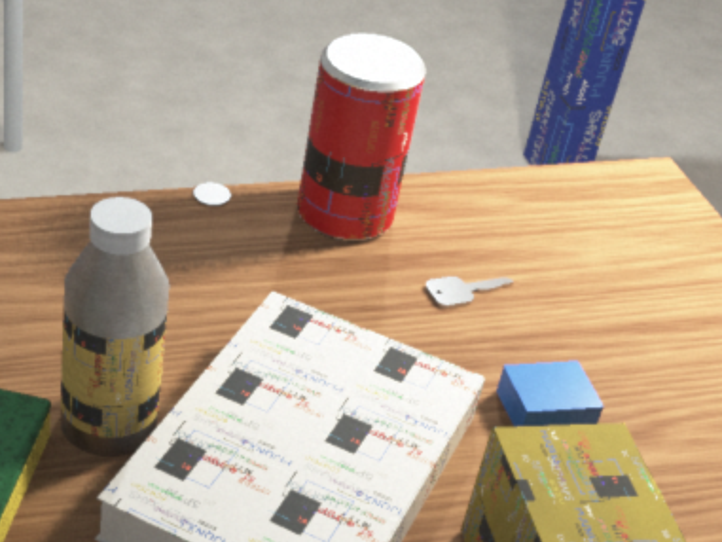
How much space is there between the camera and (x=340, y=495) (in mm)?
697

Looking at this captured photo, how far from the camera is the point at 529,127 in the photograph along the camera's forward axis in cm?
236.1

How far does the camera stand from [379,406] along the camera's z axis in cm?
75.4

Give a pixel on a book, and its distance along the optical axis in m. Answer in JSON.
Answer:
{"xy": [292, 469], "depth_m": 0.706}

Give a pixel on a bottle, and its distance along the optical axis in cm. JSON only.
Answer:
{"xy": [114, 334], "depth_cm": 68.1}

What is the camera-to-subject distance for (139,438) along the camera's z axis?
2.415ft

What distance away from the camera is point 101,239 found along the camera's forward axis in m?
0.662

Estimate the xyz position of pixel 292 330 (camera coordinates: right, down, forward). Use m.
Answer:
(-0.039, 0.034, 0.793)

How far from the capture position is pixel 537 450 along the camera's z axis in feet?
2.236

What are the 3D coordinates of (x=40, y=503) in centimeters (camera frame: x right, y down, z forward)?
(-16.5, 12.0, 70.0)

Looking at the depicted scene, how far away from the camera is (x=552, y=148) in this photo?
7.185 ft

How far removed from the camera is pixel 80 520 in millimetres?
696
